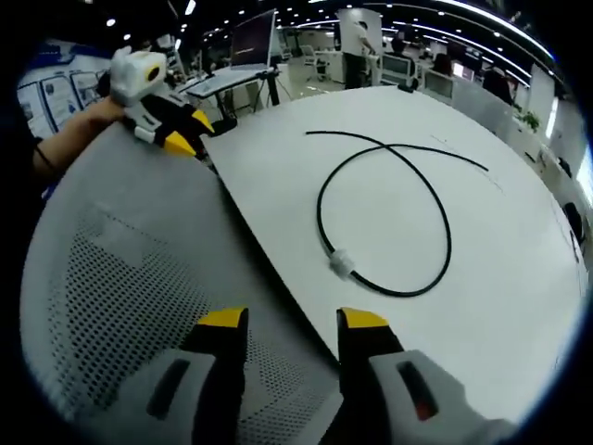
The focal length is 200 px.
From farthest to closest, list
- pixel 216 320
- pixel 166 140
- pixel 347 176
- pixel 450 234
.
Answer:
pixel 347 176 → pixel 450 234 → pixel 166 140 → pixel 216 320

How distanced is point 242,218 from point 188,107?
0.210 metres

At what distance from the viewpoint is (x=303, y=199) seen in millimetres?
323

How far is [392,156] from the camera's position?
15.07 inches

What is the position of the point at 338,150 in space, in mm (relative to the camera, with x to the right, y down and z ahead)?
(93, -164, 404)

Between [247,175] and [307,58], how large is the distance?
212.98 inches

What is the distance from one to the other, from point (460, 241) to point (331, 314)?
24.7cm

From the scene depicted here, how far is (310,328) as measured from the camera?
0.213m

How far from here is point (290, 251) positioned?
0.267 metres

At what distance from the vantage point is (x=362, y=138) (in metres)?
0.434

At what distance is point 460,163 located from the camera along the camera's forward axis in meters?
0.364

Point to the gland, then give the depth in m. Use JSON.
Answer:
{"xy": [342, 264], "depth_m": 0.233}

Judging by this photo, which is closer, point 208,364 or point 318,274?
point 208,364

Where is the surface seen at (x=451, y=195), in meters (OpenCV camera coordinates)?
(0.315, -0.061, 0.303)

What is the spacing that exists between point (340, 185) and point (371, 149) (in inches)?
5.83

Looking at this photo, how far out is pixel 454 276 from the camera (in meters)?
0.211

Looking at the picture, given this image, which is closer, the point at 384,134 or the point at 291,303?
the point at 291,303

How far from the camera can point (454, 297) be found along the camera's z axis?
0.636 ft
